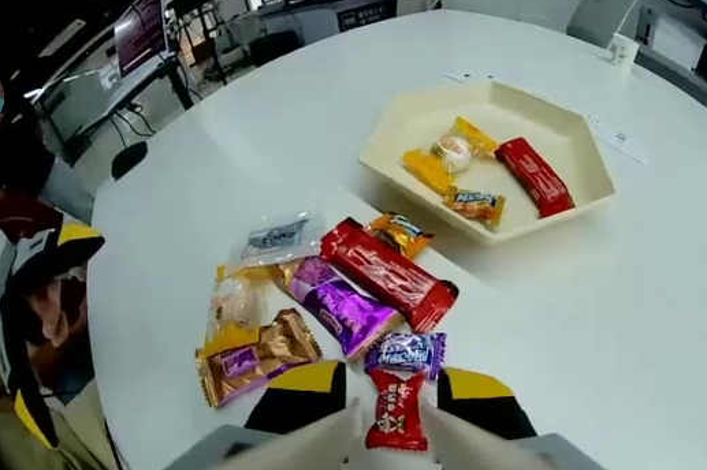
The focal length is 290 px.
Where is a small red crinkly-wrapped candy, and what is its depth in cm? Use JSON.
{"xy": [395, 429], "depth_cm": 11.9}
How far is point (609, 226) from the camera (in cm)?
18.0
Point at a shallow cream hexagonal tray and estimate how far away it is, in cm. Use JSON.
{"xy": [502, 111], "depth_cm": 27.5}
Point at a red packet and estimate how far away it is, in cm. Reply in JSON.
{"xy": [390, 276], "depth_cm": 16.6}
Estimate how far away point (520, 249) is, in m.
0.180
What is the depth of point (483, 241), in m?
0.159
